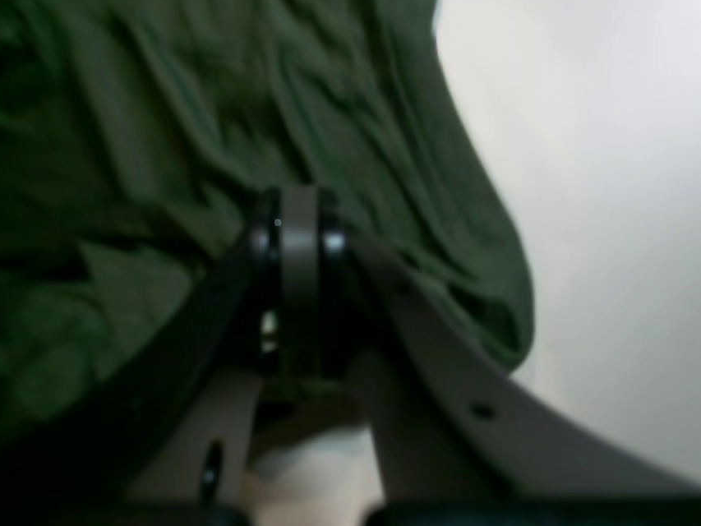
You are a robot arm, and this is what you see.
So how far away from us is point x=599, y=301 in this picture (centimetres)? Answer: 17.0cm
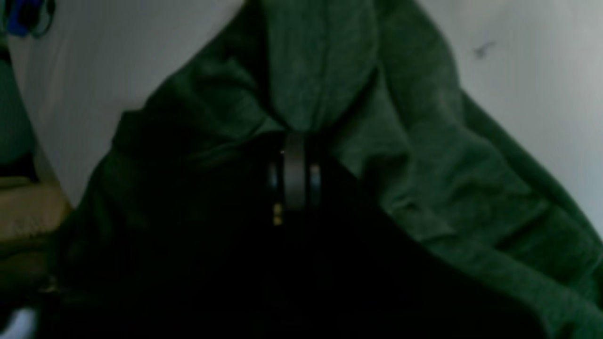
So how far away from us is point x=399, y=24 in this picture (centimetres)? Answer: 11.6cm
